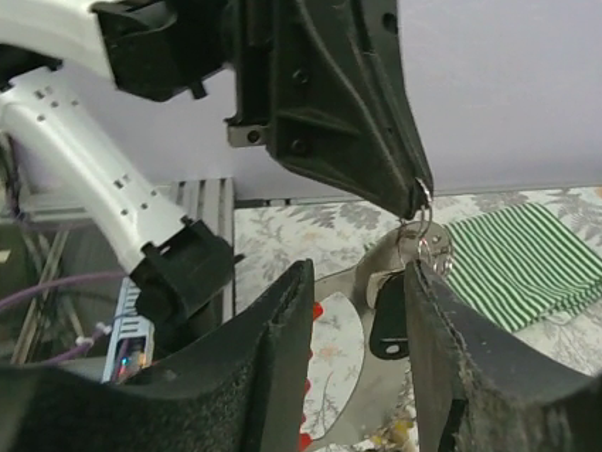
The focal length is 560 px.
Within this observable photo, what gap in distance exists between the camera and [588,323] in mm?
629

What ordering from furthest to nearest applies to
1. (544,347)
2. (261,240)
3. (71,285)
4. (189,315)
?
(261,240) → (71,285) → (544,347) → (189,315)

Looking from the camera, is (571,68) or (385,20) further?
(571,68)

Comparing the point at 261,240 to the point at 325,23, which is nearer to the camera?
the point at 325,23

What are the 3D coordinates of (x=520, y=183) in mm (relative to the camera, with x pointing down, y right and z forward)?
(-73, 375, 911)

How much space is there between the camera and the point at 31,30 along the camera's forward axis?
0.419 m

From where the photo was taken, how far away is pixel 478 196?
82.0 centimetres

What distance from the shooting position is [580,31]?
0.743 meters

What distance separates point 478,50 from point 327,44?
623mm

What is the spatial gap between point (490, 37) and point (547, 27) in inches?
3.30

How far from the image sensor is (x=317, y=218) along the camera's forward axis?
785mm

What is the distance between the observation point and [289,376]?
0.101 m

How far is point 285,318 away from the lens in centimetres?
10.3

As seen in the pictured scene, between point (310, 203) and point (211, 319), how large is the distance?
30.3cm

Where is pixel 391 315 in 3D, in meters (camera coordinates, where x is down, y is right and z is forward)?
(0.033, 0.033, 0.203)

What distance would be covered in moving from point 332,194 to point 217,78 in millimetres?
241

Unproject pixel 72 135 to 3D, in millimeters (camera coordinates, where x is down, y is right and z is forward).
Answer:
(-80, -199, 508)

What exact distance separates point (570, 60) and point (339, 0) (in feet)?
2.280

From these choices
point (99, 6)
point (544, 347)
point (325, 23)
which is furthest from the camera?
point (544, 347)

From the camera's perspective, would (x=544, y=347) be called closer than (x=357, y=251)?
Yes

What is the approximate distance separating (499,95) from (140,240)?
0.567 meters

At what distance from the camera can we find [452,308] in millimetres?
104

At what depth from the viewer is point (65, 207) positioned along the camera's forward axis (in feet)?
2.656
